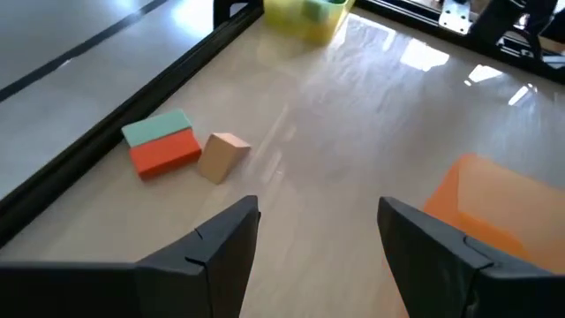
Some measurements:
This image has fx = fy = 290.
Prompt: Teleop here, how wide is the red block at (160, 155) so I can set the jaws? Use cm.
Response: 3.3 centimeters

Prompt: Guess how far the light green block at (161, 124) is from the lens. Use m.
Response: 0.289 meters

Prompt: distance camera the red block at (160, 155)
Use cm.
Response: 26.7 centimeters

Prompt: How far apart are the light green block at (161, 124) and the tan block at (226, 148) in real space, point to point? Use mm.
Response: 75 millimeters

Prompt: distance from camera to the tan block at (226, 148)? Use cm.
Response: 27.2 centimeters

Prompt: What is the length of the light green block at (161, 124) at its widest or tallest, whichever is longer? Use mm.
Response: 61 millimeters

